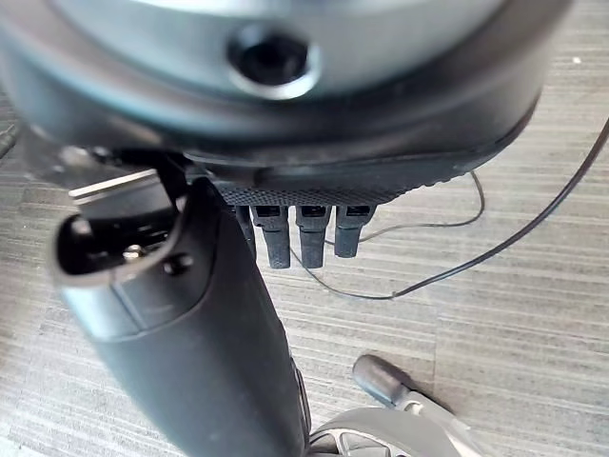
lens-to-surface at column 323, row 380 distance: 62.3 centimeters
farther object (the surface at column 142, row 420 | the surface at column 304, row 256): The surface at column 142, row 420
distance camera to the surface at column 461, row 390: 54.0 centimeters
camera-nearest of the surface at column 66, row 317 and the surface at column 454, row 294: The surface at column 454, row 294
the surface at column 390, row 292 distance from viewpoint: 60.8 centimeters
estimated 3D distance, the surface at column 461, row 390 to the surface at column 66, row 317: 105.7 centimeters
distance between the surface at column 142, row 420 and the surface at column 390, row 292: 68.9 centimeters
